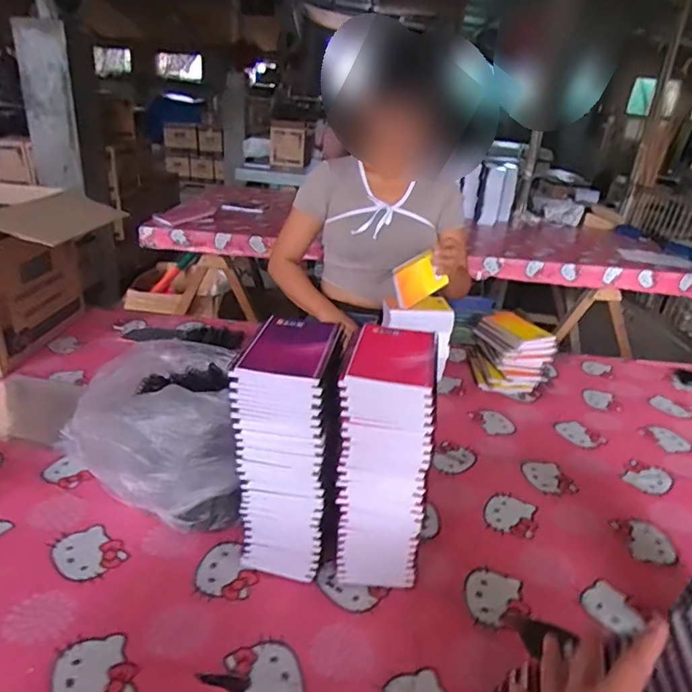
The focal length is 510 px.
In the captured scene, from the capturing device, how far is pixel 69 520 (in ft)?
2.20

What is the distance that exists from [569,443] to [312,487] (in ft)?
1.93

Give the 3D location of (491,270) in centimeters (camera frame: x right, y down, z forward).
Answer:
(64.4, -33.6, 226.5)

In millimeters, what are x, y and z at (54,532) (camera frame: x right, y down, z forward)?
(-372, 238, 651)

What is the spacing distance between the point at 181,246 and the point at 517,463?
186.7 centimetres

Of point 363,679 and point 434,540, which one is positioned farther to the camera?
point 434,540

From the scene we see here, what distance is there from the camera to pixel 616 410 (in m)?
1.05

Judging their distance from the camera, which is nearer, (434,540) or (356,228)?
(434,540)

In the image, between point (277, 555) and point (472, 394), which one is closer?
point (277, 555)

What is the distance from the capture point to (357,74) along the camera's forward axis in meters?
1.05

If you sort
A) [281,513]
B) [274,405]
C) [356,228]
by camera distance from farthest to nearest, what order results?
[356,228]
[281,513]
[274,405]

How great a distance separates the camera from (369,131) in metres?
1.25

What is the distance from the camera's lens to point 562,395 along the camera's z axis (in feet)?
3.54

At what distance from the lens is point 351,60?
1001mm

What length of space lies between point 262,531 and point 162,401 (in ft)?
0.65

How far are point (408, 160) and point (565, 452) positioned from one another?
83.6 cm

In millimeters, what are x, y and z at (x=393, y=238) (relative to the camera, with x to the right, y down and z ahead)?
(117, -264, 1254)

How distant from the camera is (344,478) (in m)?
0.54

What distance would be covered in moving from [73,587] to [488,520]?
535mm

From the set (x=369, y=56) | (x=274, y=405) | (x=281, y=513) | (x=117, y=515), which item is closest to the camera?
(x=274, y=405)

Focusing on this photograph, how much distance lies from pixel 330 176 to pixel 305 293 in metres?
0.30

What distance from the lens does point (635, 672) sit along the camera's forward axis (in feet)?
1.11

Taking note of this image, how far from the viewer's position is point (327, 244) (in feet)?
4.28
